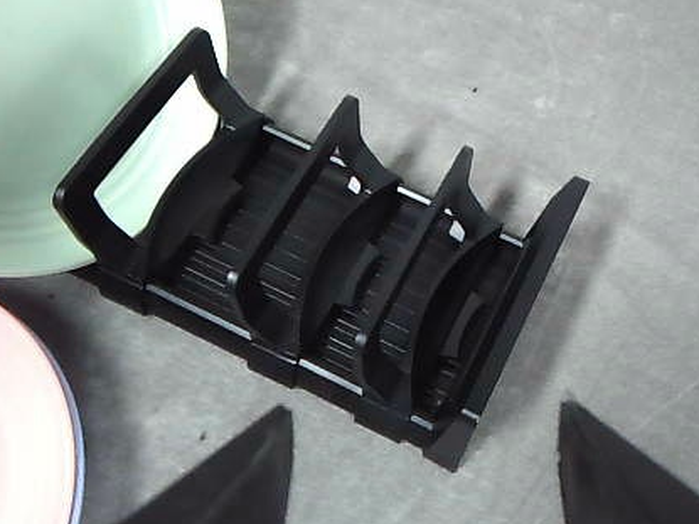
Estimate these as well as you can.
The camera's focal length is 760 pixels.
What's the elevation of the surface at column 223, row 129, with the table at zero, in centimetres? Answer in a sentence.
It's 2.6 centimeters up.
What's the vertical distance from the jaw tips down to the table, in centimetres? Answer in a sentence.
I'd estimate 21.8 centimeters.
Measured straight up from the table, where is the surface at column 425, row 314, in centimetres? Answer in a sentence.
It's 3.1 centimeters up.
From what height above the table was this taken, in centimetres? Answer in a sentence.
It's 34.1 centimeters up.
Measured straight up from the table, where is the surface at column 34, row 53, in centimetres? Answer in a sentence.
It's 7.4 centimeters up.
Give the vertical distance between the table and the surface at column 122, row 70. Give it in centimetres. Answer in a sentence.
Its height is 4.3 centimeters.
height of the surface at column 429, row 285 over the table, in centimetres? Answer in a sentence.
Its height is 1.9 centimeters.
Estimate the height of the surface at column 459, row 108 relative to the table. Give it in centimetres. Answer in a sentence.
It's 0.0 centimeters up.
